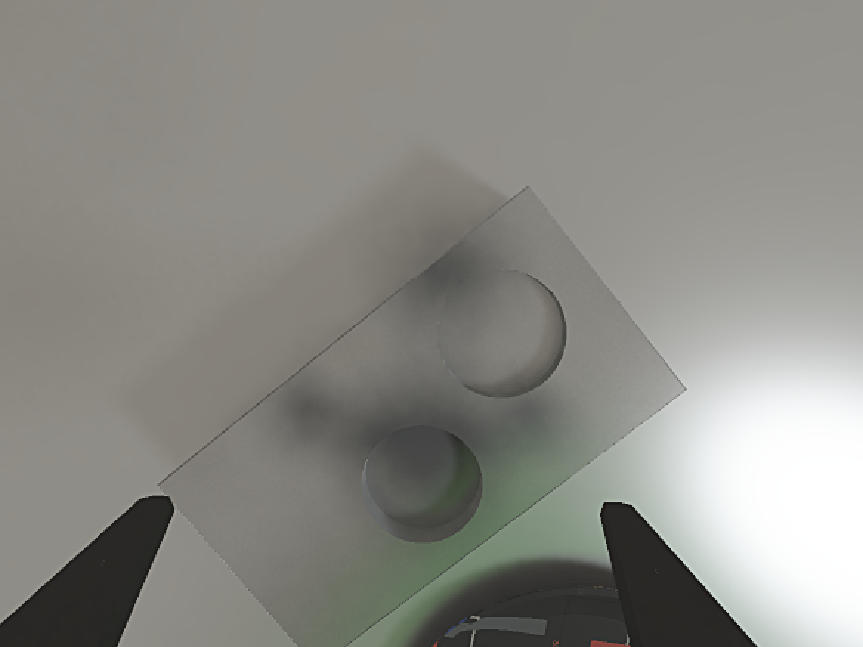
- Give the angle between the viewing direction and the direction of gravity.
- 6°
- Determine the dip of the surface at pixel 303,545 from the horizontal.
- 0°
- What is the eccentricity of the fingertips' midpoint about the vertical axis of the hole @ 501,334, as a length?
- 3.6 centimeters
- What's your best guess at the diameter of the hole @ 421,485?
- 3.4 centimeters
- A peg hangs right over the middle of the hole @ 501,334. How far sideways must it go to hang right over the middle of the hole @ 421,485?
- 4.7 centimeters
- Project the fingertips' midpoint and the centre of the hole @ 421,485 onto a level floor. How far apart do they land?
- 1.8 centimeters
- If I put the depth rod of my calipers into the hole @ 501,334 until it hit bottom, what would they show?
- 0.6 centimeters
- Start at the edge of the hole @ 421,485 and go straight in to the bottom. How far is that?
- 0.9 centimeters
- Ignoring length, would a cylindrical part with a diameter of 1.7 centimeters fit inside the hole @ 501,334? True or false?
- True
